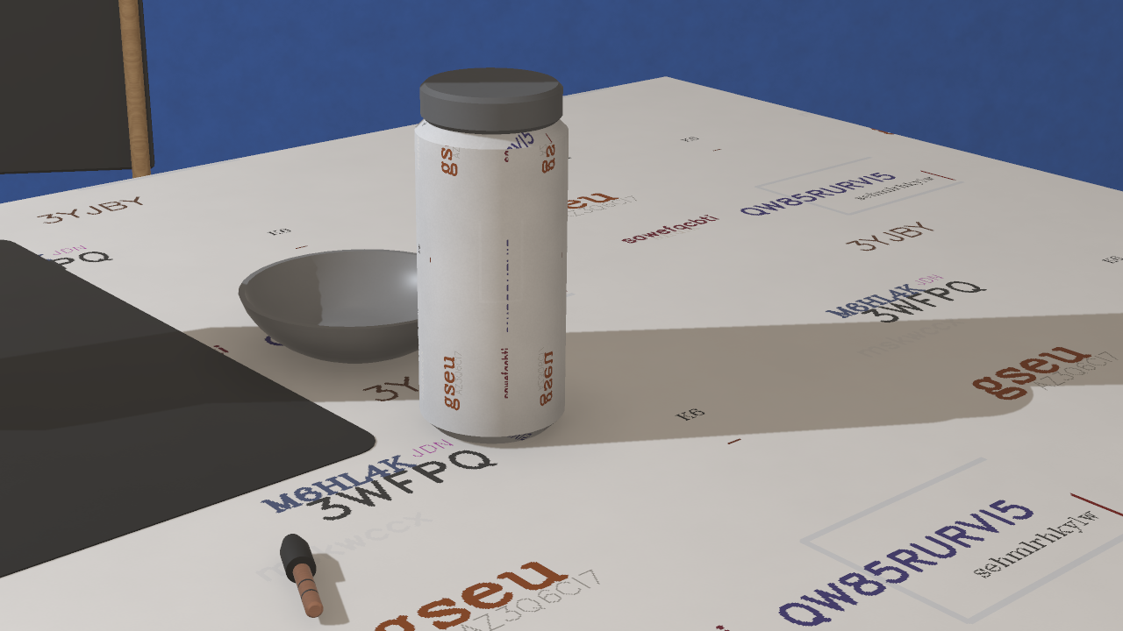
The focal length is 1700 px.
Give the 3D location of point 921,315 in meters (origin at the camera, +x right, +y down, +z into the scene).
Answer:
(0.188, 0.000, 0.887)

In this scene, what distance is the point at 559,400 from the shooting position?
2.431 ft

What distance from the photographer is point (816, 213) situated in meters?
1.053

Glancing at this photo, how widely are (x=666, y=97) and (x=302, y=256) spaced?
52.9cm

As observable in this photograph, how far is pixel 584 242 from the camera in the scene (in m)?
0.994

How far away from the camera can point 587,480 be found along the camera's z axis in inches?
27.60

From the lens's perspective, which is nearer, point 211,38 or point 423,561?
point 423,561

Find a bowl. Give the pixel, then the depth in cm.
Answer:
(339, 302), 87.0 cm

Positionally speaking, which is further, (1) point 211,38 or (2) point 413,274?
(1) point 211,38

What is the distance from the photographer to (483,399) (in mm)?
719

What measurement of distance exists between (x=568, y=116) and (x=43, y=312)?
1.652ft

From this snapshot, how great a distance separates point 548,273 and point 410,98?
3.143 meters

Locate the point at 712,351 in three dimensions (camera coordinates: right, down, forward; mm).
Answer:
(74, 18, 836)

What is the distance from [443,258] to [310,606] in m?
0.173

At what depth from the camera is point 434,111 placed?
0.688 metres

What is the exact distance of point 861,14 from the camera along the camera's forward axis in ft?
12.881

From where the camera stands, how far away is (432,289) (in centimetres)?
71.4

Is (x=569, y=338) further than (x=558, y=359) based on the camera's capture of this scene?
Yes

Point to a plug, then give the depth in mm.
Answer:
(302,572), 609 mm
